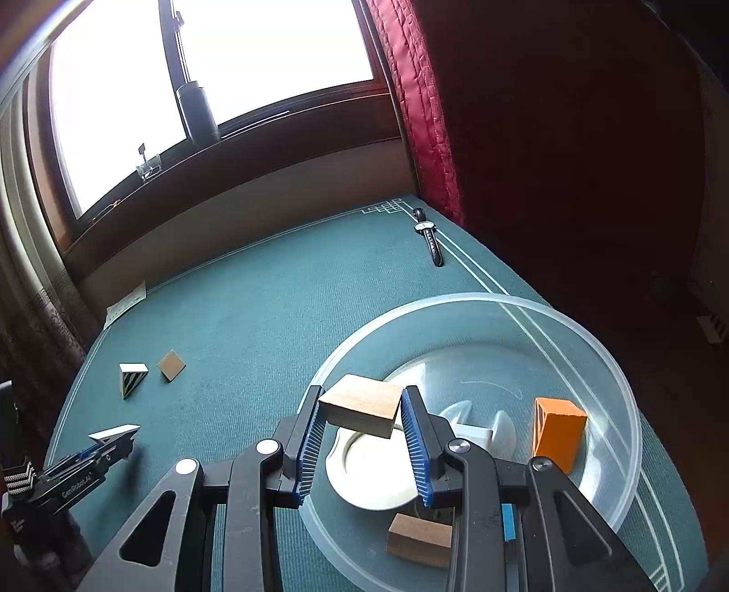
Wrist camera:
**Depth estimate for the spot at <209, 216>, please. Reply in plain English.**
Along the camera's viewing axis, the spot at <209, 216> is 53.5 centimetres out.

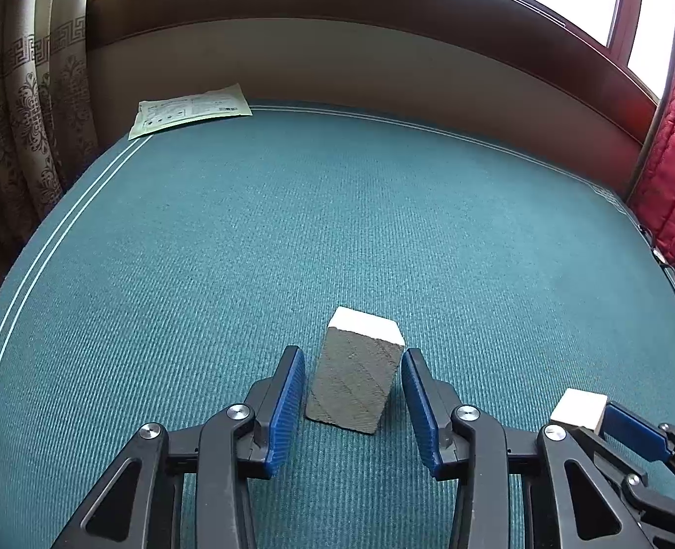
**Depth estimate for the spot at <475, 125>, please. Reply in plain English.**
Along the camera's viewing axis, the spot at <475, 125> is 39.2 centimetres out.

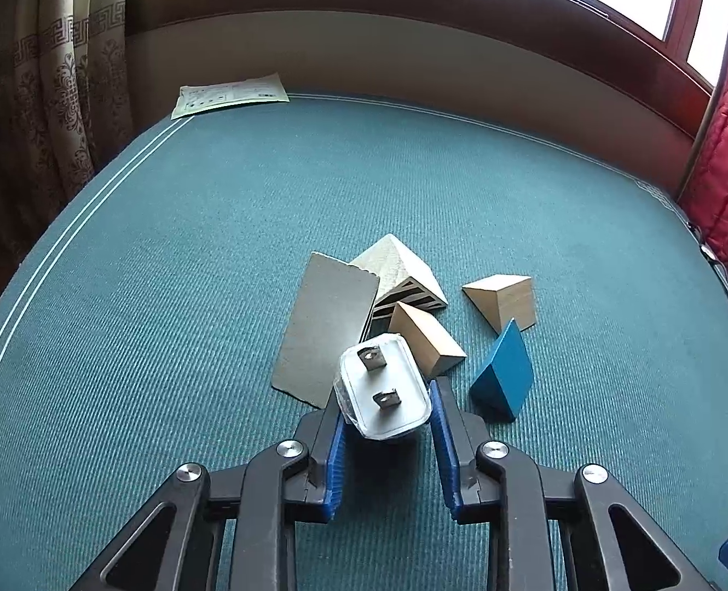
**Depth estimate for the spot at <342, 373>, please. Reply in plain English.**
Along the camera's viewing axis, the spot at <342, 373> is 10.0 centimetres out.

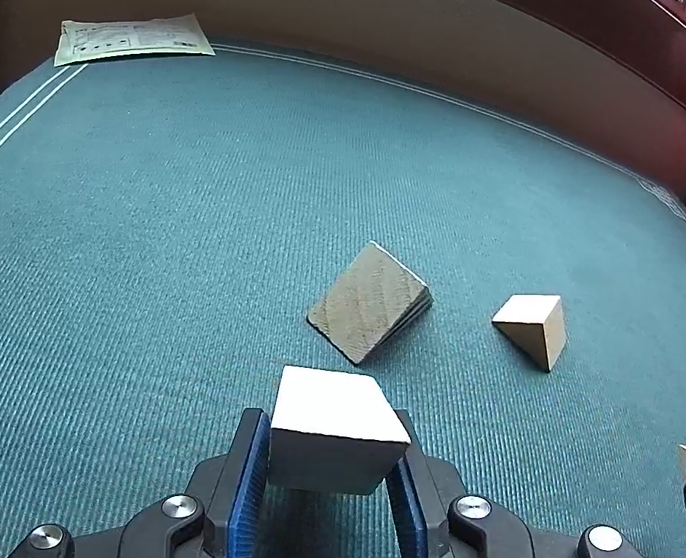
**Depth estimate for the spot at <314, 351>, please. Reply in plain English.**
Along the camera's viewing axis, the spot at <314, 351> is 17.2 centimetres out.

